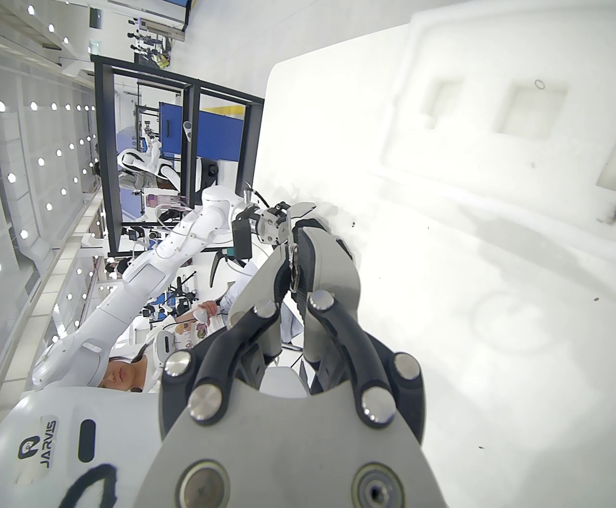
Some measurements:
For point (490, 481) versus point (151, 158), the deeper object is point (151, 158).
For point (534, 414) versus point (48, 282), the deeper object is point (48, 282).
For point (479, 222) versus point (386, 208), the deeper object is point (386, 208).
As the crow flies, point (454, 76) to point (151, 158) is 3260 mm.
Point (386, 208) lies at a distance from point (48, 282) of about 6453 mm.
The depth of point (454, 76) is 239 mm.
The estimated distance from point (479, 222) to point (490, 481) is 317 mm.
